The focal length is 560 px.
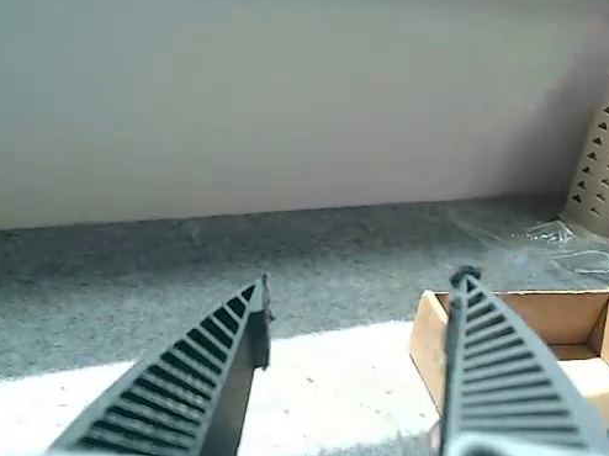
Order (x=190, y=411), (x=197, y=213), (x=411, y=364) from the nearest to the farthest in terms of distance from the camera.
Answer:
(x=190, y=411), (x=411, y=364), (x=197, y=213)

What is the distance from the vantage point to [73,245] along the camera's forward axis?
448 millimetres

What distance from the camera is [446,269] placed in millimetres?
496

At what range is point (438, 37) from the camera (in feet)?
1.69

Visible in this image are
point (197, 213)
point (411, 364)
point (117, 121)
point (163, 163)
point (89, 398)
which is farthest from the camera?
point (197, 213)

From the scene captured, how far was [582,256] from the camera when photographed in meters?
0.54

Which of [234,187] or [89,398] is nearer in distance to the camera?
[89,398]

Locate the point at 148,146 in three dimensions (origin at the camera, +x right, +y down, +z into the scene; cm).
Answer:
(-13.3, -7.0, 46.8)

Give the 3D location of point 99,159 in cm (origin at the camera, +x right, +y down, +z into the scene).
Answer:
(-17.1, -5.7, 45.8)

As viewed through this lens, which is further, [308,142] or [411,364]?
[308,142]

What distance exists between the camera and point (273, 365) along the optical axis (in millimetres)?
363

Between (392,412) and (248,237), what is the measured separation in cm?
21.2

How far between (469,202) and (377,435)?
36.2 centimetres

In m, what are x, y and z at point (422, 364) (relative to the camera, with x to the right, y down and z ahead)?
(0.077, 0.089, 0.370)

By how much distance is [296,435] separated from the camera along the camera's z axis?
0.32 metres

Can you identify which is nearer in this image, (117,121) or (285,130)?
(117,121)

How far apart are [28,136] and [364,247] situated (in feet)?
0.97

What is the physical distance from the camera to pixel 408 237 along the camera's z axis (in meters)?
0.54

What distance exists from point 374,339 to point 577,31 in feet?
1.31

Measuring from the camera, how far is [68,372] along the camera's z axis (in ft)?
1.09

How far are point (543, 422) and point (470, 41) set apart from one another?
0.51m

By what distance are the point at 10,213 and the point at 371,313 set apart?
0.997 ft

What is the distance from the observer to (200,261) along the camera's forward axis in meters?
0.45
